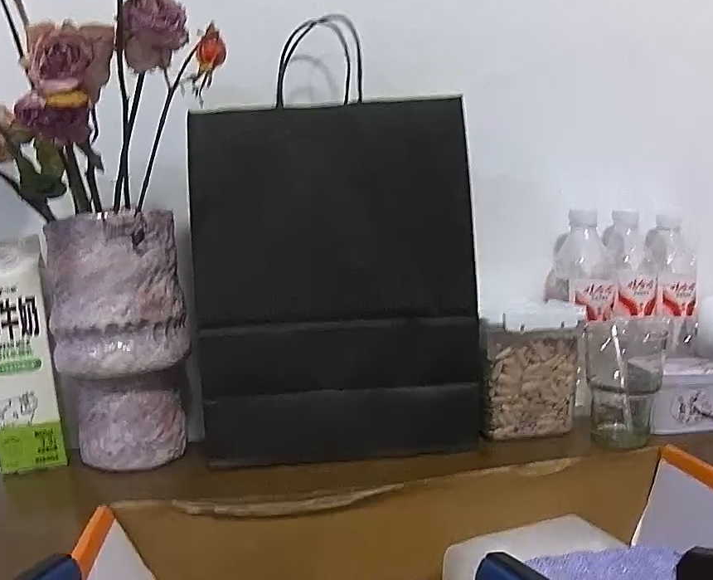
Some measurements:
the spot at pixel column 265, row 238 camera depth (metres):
0.546
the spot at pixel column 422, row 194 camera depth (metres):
0.552
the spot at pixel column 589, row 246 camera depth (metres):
0.660
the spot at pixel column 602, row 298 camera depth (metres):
0.640
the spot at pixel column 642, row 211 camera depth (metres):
0.702
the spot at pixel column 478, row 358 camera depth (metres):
0.586
